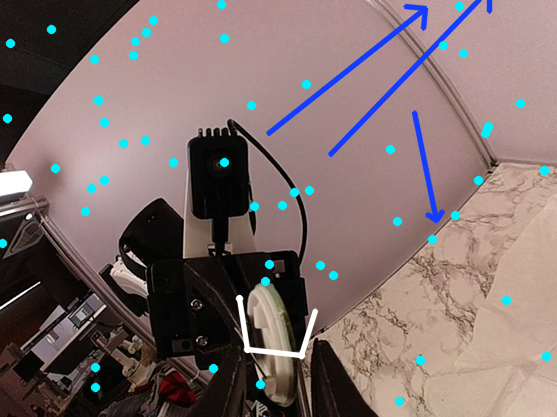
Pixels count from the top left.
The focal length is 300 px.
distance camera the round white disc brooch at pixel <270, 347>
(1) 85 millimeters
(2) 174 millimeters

1

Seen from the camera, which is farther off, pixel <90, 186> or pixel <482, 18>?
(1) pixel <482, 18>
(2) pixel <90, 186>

2

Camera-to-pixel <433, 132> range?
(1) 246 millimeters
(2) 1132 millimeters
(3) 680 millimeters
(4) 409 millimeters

3

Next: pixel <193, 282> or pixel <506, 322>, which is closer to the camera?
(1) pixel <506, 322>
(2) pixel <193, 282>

2

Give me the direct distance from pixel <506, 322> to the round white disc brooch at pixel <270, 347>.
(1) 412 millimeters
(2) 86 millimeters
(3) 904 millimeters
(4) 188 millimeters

1

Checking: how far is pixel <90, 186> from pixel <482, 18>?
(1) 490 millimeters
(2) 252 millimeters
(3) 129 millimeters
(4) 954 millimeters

4

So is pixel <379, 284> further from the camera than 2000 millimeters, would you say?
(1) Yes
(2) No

2

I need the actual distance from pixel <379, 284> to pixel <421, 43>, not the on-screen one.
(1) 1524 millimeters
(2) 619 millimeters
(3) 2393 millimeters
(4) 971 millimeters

2

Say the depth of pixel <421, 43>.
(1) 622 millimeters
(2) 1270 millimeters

1

